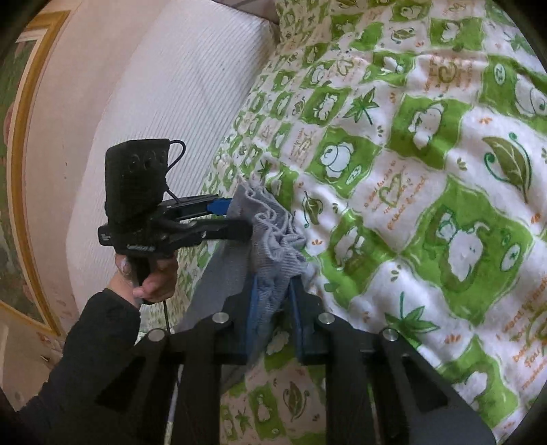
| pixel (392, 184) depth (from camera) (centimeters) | 8.8 |
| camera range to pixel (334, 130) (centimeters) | 13.4 |
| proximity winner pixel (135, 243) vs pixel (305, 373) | pixel (305, 373) |
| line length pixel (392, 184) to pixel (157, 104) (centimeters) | 51.1 |
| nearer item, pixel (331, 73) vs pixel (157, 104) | pixel (331, 73) |
